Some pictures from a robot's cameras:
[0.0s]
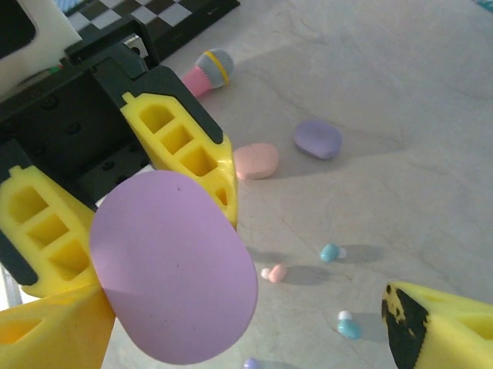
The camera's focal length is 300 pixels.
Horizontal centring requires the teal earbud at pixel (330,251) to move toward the left.
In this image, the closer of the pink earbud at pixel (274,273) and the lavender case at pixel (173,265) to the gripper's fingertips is the lavender case.
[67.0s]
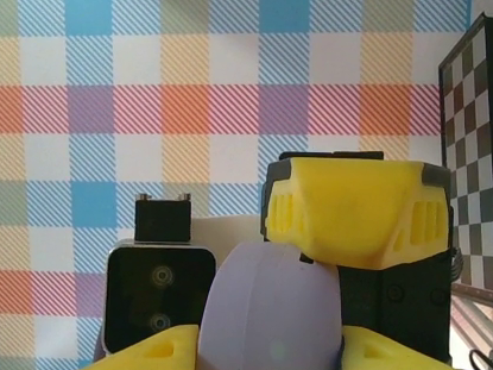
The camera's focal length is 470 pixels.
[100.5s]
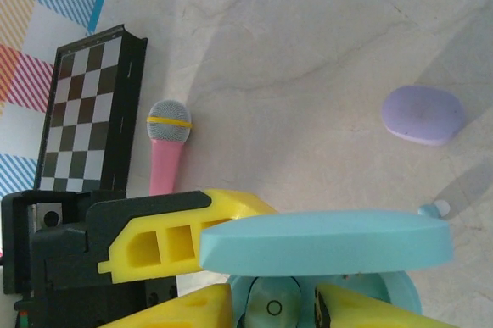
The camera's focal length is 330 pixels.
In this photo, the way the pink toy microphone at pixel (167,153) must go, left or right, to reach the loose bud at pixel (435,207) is right.
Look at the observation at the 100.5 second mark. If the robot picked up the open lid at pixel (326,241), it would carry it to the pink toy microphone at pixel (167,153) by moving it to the left in the frame.
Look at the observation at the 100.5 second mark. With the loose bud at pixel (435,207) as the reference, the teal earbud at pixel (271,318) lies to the left in the picture.
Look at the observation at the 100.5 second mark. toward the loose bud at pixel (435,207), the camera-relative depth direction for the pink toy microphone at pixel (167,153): closer
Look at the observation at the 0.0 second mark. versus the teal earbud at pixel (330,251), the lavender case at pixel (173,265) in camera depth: closer
